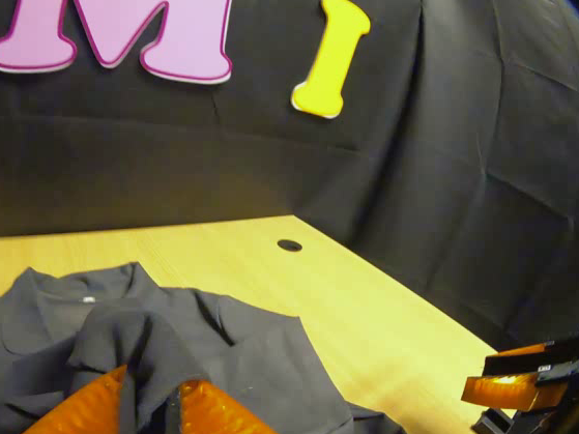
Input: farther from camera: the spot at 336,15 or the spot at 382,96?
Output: the spot at 382,96
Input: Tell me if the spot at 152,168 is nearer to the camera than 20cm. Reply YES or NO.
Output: NO
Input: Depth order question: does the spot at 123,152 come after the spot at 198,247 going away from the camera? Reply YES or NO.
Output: NO
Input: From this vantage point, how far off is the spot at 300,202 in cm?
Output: approximately 76.9cm
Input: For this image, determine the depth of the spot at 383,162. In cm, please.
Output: approximately 85.0cm
